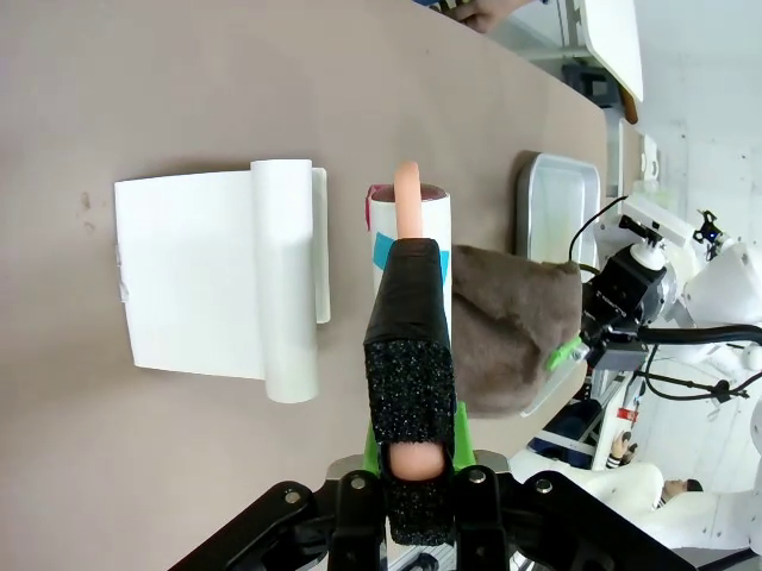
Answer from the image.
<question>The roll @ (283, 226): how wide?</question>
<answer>That'd be about 0.025 m.</answer>
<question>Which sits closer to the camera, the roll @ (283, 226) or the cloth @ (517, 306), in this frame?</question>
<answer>The roll is nearer the lens.</answer>
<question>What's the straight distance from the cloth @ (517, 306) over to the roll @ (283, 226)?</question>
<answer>I get 0.197 m.</answer>
